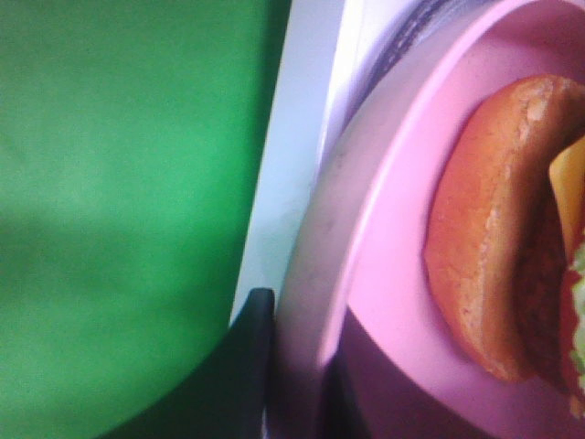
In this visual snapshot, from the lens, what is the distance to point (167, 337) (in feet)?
0.522

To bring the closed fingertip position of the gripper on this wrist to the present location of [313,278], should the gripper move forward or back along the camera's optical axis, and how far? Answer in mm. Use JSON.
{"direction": "back", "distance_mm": 28}

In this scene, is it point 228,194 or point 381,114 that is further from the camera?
point 228,194

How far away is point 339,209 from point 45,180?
0.088 meters

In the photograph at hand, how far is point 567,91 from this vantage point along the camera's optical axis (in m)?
0.152

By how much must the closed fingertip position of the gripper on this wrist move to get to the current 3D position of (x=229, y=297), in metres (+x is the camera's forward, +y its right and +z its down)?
(0.052, -0.024, 0.004)

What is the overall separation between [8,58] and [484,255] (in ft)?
0.493

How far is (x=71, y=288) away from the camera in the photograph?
13.9 cm

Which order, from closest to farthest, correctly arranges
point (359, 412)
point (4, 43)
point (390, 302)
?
point (359, 412) → point (4, 43) → point (390, 302)

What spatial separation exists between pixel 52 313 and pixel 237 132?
8.3cm

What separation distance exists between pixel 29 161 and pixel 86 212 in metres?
0.021

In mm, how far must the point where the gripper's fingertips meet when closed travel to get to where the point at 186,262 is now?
56

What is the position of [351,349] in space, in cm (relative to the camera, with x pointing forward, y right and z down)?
(8.8, 1.1, 2.8)

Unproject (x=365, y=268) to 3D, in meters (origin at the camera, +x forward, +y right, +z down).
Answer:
(0.140, 0.022, 0.020)

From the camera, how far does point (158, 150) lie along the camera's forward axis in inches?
5.85

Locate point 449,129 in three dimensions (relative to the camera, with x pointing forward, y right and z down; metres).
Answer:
(0.154, 0.052, -0.025)

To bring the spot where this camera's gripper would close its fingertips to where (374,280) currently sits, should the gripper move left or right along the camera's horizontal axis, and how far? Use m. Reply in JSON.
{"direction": "right", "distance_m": 0.025}

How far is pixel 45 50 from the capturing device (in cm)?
12.8

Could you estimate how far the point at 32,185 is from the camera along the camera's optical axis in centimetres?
12.8

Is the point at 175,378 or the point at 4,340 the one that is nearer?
the point at 4,340

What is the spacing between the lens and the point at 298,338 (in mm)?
91

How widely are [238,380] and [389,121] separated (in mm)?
57

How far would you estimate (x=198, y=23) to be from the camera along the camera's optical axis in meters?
0.156

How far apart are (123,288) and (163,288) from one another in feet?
0.043

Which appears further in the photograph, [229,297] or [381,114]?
[229,297]

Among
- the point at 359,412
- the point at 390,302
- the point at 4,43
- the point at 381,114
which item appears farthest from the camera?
the point at 390,302

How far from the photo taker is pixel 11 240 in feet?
0.416
